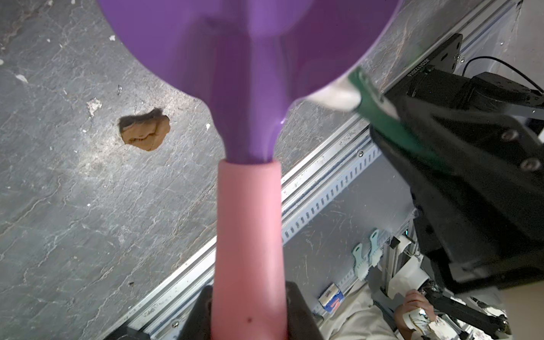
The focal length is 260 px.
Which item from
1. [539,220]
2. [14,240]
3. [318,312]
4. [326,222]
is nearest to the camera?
[539,220]

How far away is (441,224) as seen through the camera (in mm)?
136

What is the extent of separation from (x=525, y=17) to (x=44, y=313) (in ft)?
2.790

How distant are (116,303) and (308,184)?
10.58 inches

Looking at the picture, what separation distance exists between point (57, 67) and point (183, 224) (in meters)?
0.172

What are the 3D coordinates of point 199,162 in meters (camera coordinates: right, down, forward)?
(-0.070, -0.007, 0.240)

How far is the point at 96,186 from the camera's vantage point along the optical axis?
0.626 feet

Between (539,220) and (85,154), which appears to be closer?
(539,220)

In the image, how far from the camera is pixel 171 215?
25.1 centimetres

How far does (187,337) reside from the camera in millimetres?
69

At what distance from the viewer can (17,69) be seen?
130 millimetres

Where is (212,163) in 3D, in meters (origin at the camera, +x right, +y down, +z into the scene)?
(-0.060, -0.007, 0.250)

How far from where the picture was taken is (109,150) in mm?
183

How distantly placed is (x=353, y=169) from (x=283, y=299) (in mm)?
387

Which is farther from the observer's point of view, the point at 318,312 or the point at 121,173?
the point at 318,312

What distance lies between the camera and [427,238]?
17.3 centimetres

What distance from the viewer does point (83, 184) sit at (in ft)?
0.603

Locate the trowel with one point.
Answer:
(252, 16)
